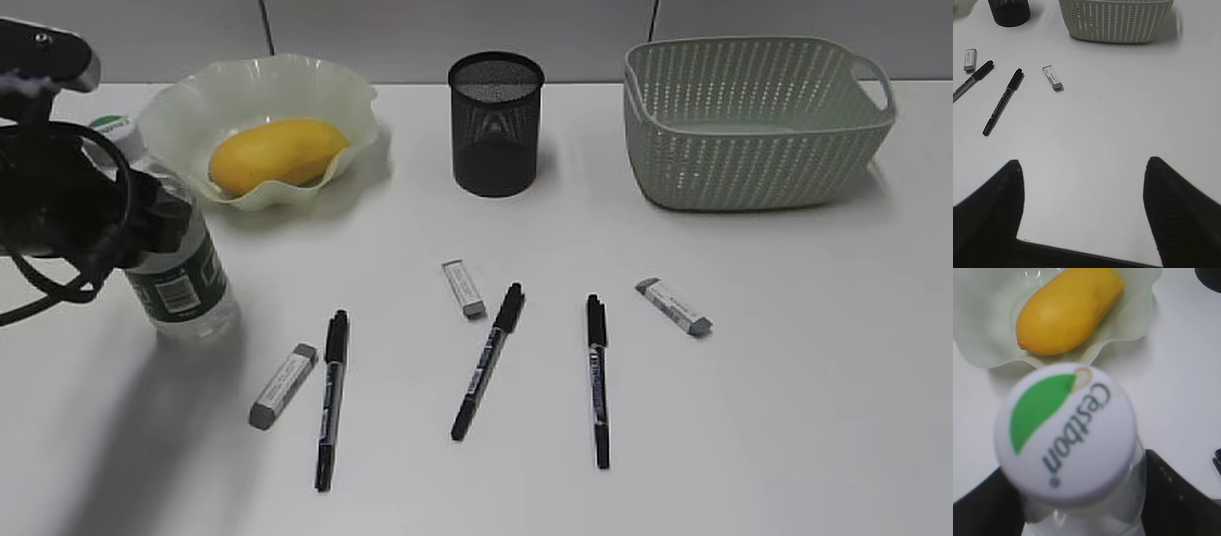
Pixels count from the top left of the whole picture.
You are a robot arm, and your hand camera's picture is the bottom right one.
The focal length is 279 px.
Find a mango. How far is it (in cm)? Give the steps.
Position in the image: (1069, 307)
Opposite edges: (1048, 283), (1090, 336)
Size in the image = sqrt((1090 - 1048)^2 + (336 - 283)^2) = 68 px
Real size: about 6.1 cm
Distance = focal length * real size / size in the image = 279 * 6.1 / 68 = 25.0 cm
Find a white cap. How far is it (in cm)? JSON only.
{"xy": [1066, 432], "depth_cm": 6.4}
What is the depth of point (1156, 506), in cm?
9.3
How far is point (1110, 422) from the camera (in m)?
0.065
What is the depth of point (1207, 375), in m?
0.261
